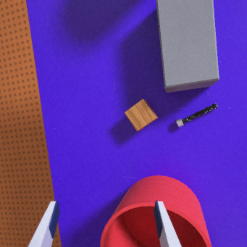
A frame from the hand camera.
Operator: does the gripper need to shift right to line up with the block at 140,114
Robot: Yep
Operator: Please find the distance between the bolt and the gripper's fingertips. Use m.
Robot: 0.135 metres
Operator: Where does the mug sit, left or right, with respect to the gripper?
Robot: Right
Operator: How far ahead along the tool axis is the mug from the TCP? Use m.
Robot: 0.051 metres
Operator: Approach-axis distance from fingertips to the block at 140,114, please. Use m.
Robot: 0.100 metres
